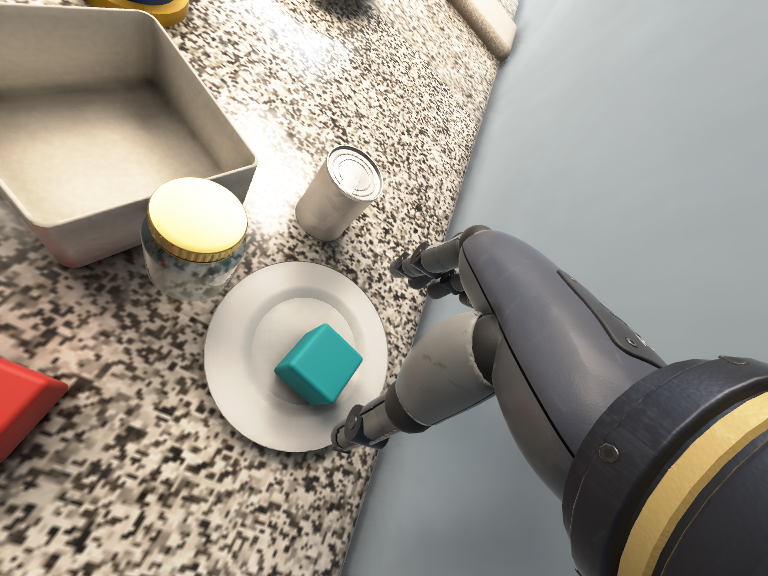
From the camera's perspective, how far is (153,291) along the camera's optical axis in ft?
0.828

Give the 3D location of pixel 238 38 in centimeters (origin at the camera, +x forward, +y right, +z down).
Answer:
(38.1, -18.0, -30.9)

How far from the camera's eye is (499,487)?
0.203 metres

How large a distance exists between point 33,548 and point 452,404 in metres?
0.268

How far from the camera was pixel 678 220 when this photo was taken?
20.8 cm

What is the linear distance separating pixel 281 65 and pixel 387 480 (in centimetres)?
50.9

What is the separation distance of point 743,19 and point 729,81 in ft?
0.267

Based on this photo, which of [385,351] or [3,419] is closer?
[3,419]

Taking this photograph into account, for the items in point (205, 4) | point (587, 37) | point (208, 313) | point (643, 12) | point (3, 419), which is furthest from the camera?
point (587, 37)

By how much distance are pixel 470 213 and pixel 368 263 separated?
19.7 centimetres

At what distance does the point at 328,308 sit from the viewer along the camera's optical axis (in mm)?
329

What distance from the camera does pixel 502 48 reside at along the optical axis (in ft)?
2.693

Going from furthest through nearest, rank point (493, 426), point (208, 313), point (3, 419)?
point (208, 313) > point (493, 426) > point (3, 419)

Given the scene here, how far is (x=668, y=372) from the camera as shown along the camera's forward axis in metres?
0.062

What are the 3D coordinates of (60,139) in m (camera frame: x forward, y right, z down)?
(0.247, -0.259, -0.119)

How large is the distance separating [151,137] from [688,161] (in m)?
0.446

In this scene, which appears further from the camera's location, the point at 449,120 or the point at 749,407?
the point at 449,120

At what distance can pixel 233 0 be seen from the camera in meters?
0.396

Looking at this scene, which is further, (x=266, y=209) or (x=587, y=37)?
(x=587, y=37)

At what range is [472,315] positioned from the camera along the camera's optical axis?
0.332 ft

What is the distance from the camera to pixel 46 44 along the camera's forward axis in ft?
0.745

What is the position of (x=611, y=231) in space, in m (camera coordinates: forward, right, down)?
(0.246, 0.182, -0.045)

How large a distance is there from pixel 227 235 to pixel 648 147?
347mm
